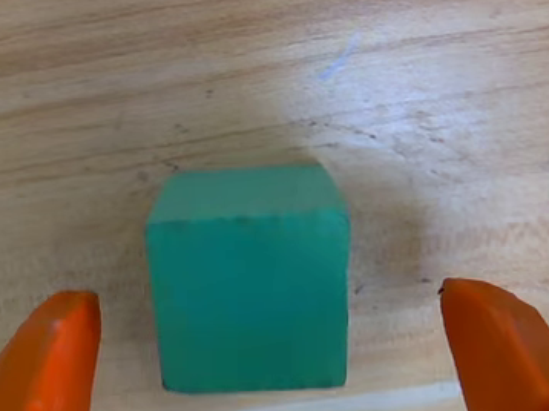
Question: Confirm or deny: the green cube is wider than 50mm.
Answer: No.

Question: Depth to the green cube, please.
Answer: I'd estimate 119mm.

